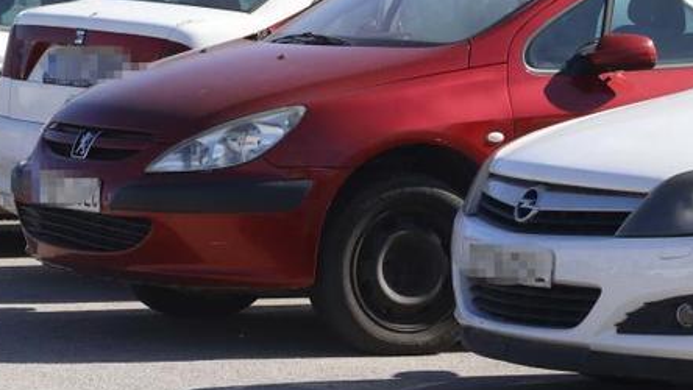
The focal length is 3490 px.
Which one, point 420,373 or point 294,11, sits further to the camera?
point 294,11

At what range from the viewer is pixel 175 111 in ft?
41.8

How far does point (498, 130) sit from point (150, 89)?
1363 millimetres

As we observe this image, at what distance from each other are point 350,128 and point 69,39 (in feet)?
9.87

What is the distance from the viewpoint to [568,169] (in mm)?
10829

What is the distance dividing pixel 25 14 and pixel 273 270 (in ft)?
11.7

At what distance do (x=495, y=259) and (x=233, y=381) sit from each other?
1.41m

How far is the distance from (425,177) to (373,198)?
0.96ft

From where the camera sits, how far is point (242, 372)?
12323mm

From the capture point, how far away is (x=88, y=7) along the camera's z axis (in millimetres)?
15659

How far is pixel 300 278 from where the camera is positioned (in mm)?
12560

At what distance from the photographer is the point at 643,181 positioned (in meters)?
10.5

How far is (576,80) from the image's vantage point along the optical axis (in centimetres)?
1296

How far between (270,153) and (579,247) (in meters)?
2.18

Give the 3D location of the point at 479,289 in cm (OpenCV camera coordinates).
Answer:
(43, 30, 1124)

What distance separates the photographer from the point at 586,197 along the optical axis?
421 inches

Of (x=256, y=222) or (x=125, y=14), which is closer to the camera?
(x=256, y=222)

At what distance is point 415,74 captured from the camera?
12.7 metres

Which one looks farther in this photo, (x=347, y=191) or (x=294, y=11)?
(x=294, y=11)

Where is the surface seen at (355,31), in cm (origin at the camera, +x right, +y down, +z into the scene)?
(3, -64, 1376)

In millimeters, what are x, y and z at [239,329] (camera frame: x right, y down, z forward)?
(-427, 539, 13969)
